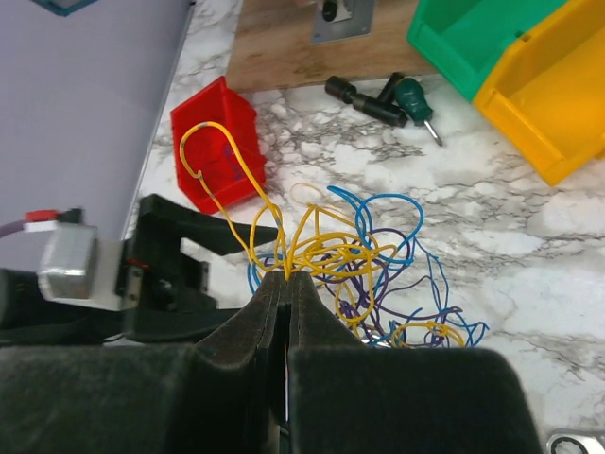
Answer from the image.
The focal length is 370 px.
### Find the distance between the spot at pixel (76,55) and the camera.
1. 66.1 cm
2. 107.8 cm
1

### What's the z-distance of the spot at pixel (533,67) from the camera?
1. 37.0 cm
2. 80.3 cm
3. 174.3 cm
1

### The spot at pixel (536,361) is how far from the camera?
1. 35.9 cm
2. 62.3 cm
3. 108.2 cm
1

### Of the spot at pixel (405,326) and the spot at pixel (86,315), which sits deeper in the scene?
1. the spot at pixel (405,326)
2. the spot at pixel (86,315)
1

